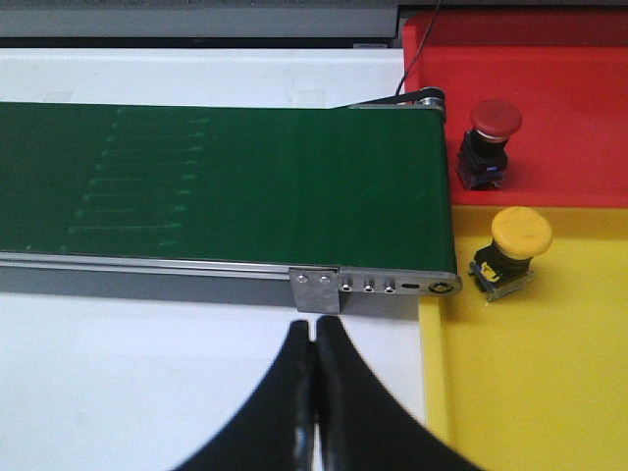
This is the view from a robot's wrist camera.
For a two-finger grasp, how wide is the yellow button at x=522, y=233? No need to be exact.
I'd put it at 36 mm.

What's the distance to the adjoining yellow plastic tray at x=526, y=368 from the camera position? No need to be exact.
I'd say 343 mm.

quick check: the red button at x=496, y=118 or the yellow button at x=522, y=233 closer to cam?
The yellow button is in front.

